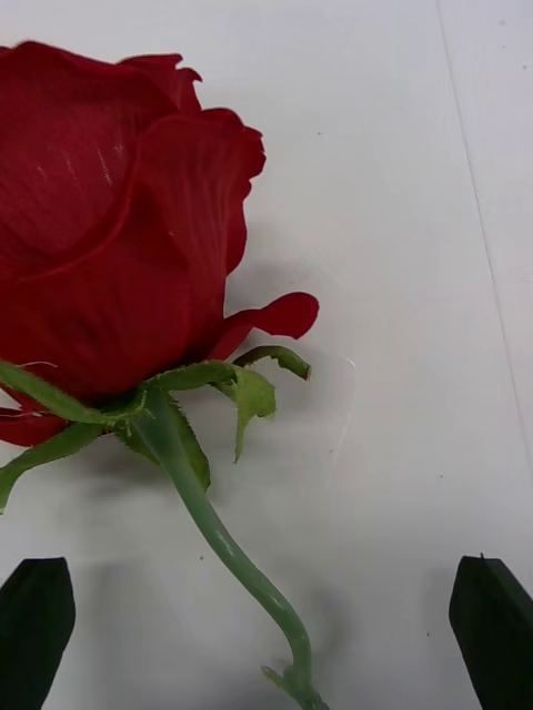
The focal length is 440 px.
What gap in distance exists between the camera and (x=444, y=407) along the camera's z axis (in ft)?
0.47

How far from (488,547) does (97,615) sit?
0.392 ft

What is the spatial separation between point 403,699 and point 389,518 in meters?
0.05

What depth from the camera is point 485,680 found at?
0.09m

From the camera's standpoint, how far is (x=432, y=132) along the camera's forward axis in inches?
6.17

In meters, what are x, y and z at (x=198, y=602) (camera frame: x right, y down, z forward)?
(-0.019, 0.071, 0.124)

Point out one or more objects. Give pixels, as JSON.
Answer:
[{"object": "red flower", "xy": [111, 223]}]

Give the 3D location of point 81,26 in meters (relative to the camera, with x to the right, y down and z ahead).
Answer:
(-0.061, -0.110, 0.144)

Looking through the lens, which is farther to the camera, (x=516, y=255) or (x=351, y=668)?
(x=516, y=255)

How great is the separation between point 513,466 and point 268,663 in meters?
0.10

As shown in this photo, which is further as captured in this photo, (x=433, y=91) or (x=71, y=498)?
(x=433, y=91)

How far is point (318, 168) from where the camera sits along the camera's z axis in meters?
0.15

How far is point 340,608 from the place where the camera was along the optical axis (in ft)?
0.42

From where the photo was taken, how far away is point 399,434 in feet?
0.46

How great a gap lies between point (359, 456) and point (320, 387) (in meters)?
0.03

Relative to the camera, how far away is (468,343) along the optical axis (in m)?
0.15

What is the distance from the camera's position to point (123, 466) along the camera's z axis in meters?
0.13
